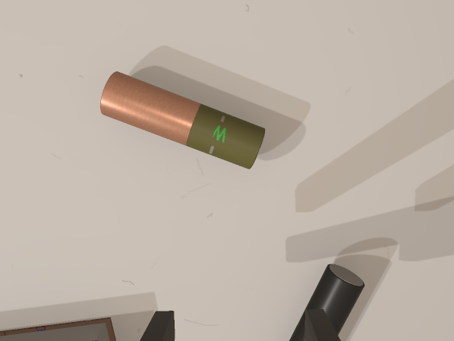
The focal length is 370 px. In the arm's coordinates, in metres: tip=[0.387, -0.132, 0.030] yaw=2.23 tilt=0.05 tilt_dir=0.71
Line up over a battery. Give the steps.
Battery: at (335, 303)
Where the gripper would land: (239, 268)
Gap right in the image ≈ 0.033 m
Gap up in the image ≈ -0.007 m
Image right, in the arm's axes = (cos(yaw), sin(yaw)) = (cos(2.23), sin(2.23)) = (-0.612, 0.790)
Image up, in the arm's axes = (-sin(yaw), cos(yaw)) = (-0.790, -0.612)
Move = gap right × image right + gap up × image up = 0.033 × (-0.612, 0.790) + (-0.007) × (-0.790, -0.612) = (-0.015, 0.030) m
New position = tip + move = (0.387, -0.132) + (-0.015, 0.030) = (0.372, -0.102) m
Distance to move = √((-0.015)² + 0.030²) = 0.034 m
Lined up already (within 0.02 m)? 0.034 ≥ 0.02, so no
